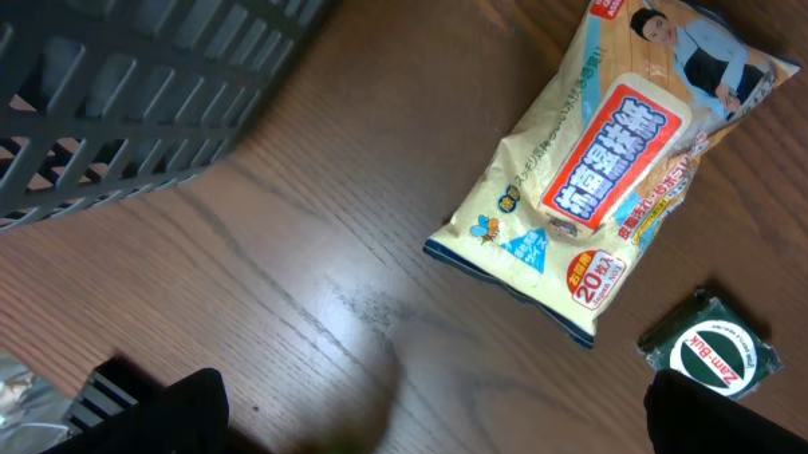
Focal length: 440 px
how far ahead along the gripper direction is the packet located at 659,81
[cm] 18.6 centimetres
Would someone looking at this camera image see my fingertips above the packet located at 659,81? no
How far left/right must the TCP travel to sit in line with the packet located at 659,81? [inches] right: 5.0 inches
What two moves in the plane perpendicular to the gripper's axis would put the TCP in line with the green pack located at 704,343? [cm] right: 18.5 centimetres / down: 11.8 centimetres
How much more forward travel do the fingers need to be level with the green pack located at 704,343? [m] 0.162 metres
